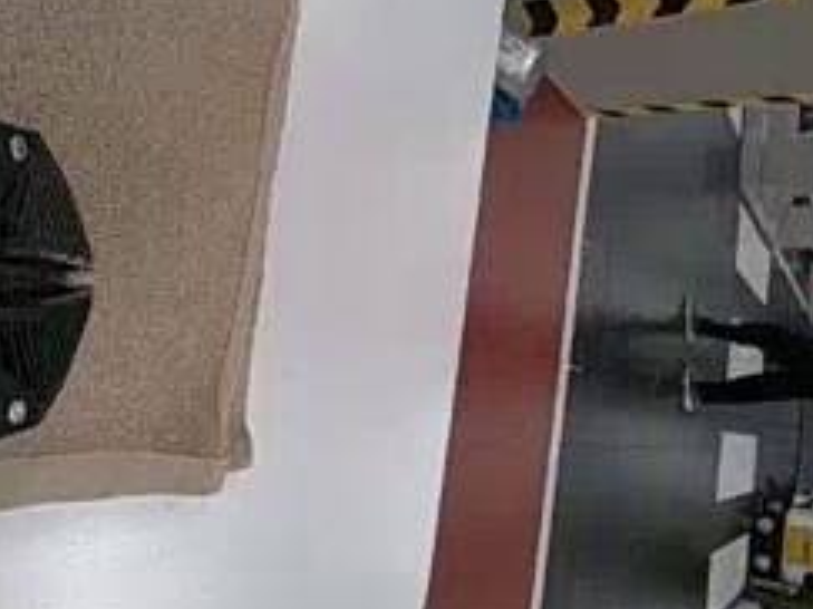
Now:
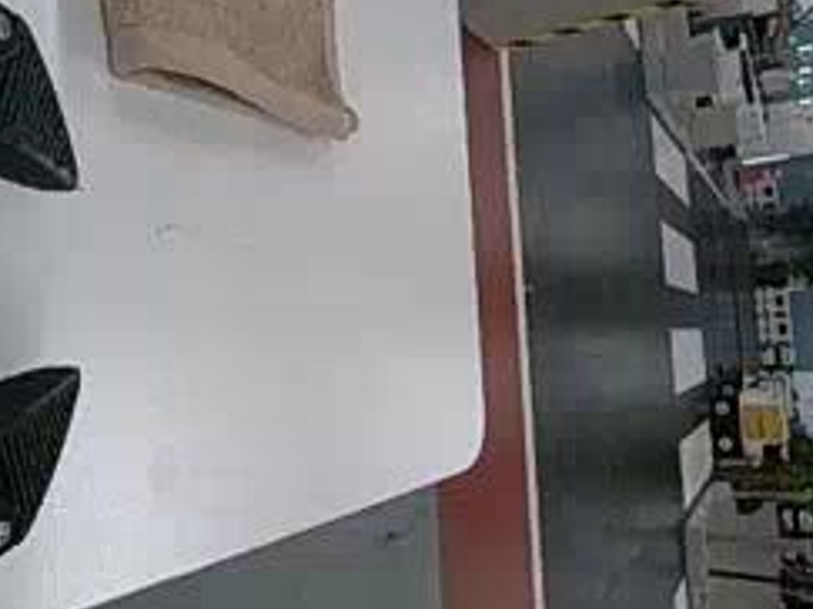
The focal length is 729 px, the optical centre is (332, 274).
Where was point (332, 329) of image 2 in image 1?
[217, 497]
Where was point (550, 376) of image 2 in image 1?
[581, 463]
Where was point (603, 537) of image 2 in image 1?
out of view
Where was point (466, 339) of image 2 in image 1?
[424, 497]
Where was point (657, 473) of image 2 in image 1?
[682, 581]
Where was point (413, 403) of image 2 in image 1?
[326, 582]
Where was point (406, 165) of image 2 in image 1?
[378, 286]
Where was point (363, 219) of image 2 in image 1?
[296, 354]
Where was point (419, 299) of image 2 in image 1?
[363, 452]
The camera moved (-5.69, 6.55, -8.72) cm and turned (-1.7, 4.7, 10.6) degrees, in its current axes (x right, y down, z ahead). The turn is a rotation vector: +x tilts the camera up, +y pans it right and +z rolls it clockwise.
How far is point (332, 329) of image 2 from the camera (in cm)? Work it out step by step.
Same point in image 1: (217, 497)
Lens distortion: small
Corrected for the turn = (217, 497) rotated by (1.7, -4.7, -10.6) degrees = (198, 500)
Shift in y = 500 - 329 = 171 px
Pixels from centre = 500 - 274 = 226 px
Depth = (focal length × move down - pixels from centre × move ahead) / shift = (729 × 6.55 - 226 × (-8.72)) / 171 = (4774.95 - (-1970.72)) / 171 = 6745.67 / 171 = 39.4 cm
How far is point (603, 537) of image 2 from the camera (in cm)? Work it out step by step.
Same point in image 1: out of view, so can't triangulate
Depth by eye ≈ 382.9 cm
